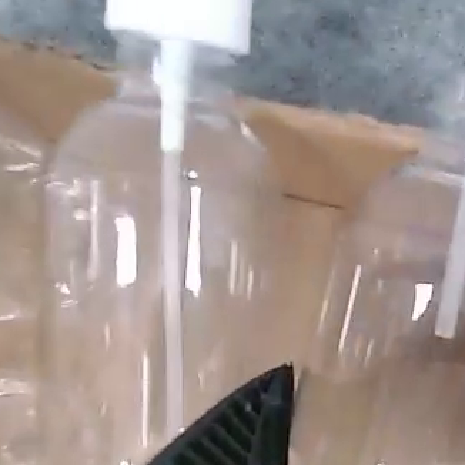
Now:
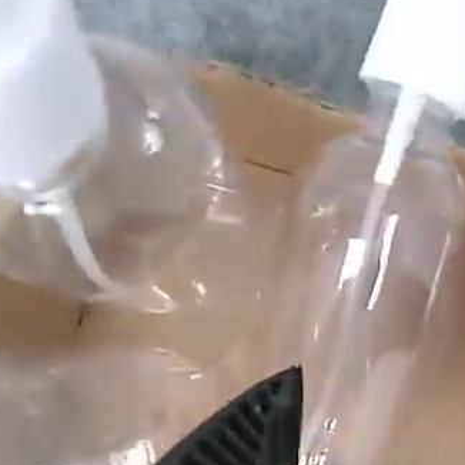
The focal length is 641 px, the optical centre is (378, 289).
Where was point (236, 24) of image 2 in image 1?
hidden
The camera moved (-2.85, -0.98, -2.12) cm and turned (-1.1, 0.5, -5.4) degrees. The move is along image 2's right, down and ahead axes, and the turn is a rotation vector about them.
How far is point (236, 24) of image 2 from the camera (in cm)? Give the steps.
Same point in image 1: hidden, so can't triangulate
Depth by eye ≈ 22.1 cm
